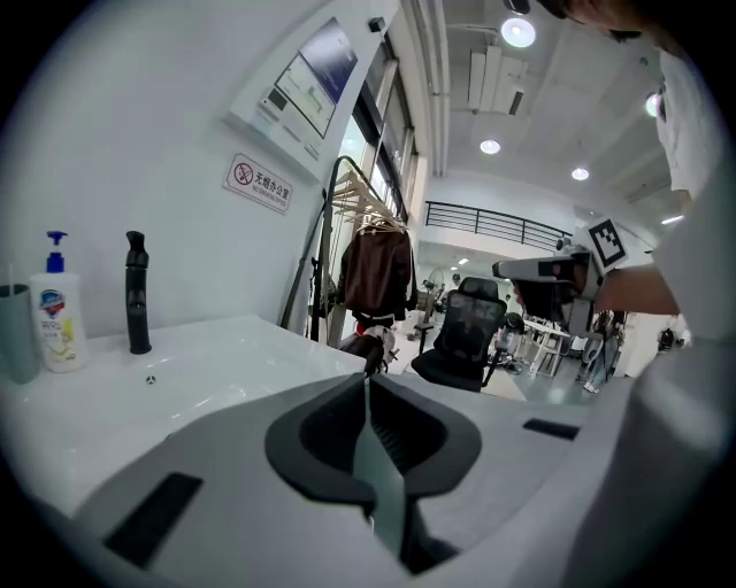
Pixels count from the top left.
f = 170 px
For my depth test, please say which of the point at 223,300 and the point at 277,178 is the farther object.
The point at 277,178.
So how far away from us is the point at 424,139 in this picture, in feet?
Around 11.7 feet.
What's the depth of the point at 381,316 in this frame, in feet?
Around 4.4 feet.
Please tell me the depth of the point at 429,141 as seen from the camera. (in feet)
Around 12.1 feet.
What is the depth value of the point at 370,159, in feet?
Around 5.3 feet.
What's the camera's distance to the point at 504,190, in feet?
Around 14.0 feet.
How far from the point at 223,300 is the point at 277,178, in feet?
Around 1.4 feet.
